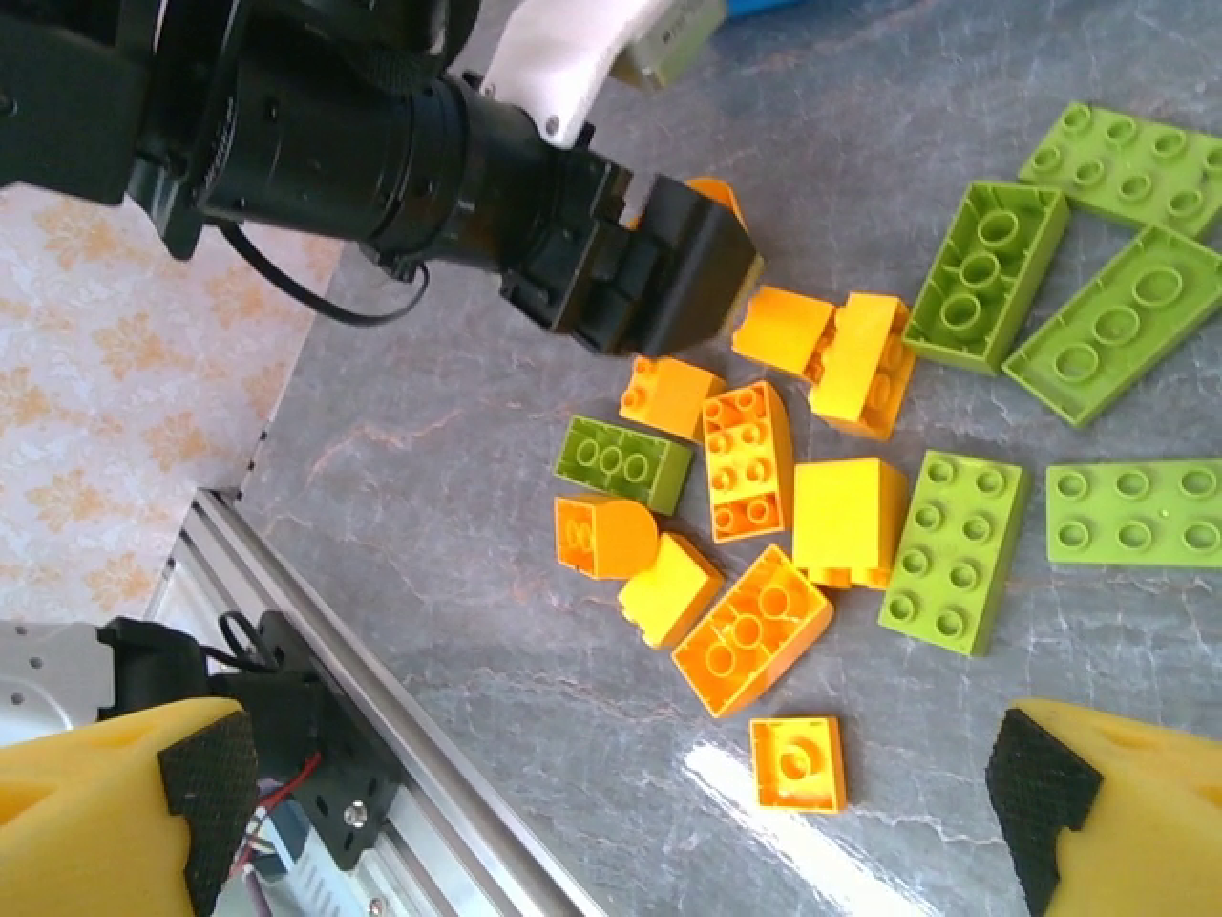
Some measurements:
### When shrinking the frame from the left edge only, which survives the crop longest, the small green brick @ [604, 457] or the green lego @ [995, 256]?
the green lego

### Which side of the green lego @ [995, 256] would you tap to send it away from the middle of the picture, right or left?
left

